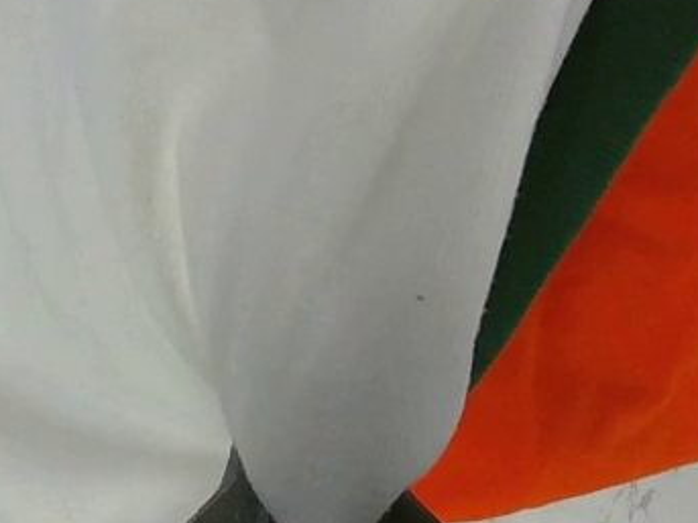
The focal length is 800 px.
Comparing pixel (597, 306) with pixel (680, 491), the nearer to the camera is pixel (597, 306).
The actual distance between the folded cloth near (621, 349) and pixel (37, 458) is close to 0.22 m.
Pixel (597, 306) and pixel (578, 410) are 0.04 m apart.
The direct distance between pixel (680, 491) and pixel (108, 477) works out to 0.28 m.
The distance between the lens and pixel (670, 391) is 0.30 m.
